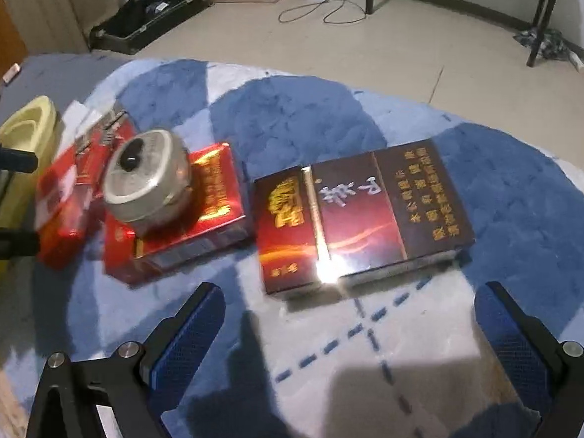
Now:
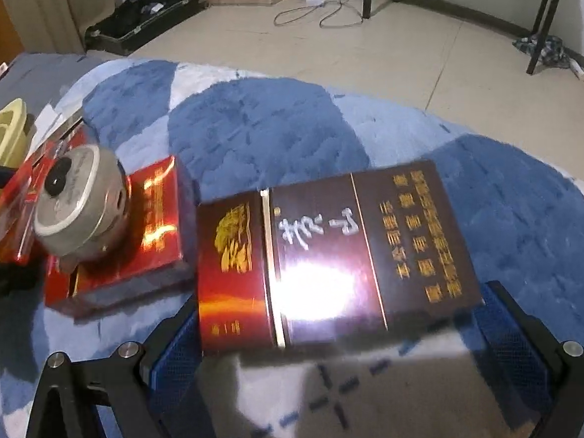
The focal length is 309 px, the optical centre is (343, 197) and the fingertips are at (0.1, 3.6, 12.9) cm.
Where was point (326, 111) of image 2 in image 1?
[349, 105]
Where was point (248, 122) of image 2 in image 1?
[285, 114]
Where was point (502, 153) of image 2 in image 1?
[493, 136]
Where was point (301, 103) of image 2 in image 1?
[329, 98]
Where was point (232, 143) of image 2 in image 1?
[273, 131]
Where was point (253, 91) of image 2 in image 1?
[284, 87]
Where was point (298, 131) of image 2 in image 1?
[329, 121]
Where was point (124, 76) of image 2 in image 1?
[155, 74]
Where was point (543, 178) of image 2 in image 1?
[527, 156]
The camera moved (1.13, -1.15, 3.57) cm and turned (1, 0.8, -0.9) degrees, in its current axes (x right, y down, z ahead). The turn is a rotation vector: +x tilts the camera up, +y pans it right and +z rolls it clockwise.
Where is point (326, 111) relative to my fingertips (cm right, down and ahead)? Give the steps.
Match in image 1: (349, 105)
Lens distortion: small
Corrected for the turn = (349, 105) rotated by (-1, -0.8, 0.9) degrees = (346, 111)
Shift in x = 346 - 326 = 20 px
Pixels from centre = 346 - 343 = 3 px
Depth = (focal length * move right - pixels from centre * move ahead) / shift = (309 * 1.13 - 3 * 3.57) / 20 = (349.17 - 10.71) / 20 = 338.46 / 20 = 16.9 cm
Right of the camera = (x - centre x) * depth / focal length = (326 - 343) * 16.9 / 309 = -0.9 cm
Down from the camera = (y - centre y) * depth / focal length = (111 - 197) * 16.9 / 309 = -4.7 cm
Offset = (right, down, depth) - fingertips = (-0.9, -4.7, 16.9) - (0.1, 3.6, 12.9) = (-1.0, -8.3, 4.0) cm
Would closing now pinch that exact spot? no
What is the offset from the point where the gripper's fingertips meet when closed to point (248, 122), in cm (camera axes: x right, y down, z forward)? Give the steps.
Match in image 1: (285, 114)
Lens distortion: too large to triangulate
Depth ≈ 16.6 cm
Right of the camera ≈ -5.4 cm
Down from the camera ≈ -4.2 cm
Offset = (right, down, depth) - fingertips = (-5.4, -4.2, 16.6) - (0.1, 3.6, 12.9) = (-5.5, -7.8, 3.7) cm
Would closing now pinch that exact spot? no
